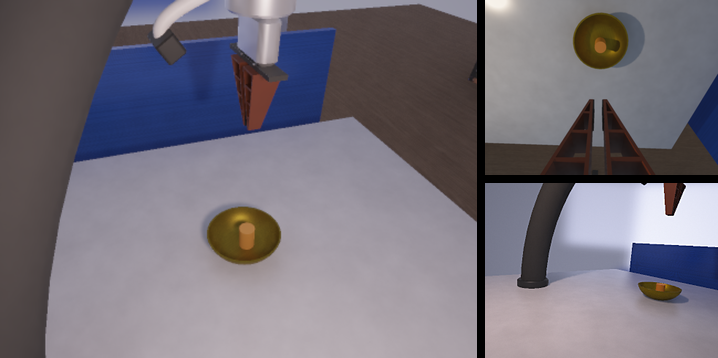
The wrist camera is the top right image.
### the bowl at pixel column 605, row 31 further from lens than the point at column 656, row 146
nope

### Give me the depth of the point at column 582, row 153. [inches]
About 81in.

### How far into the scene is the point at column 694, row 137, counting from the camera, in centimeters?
Approximately 188cm.

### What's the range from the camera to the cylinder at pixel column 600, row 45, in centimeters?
29cm or so.

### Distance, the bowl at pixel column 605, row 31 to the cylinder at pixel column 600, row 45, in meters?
That's roughly 0.04m.

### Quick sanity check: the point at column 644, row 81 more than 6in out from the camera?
yep

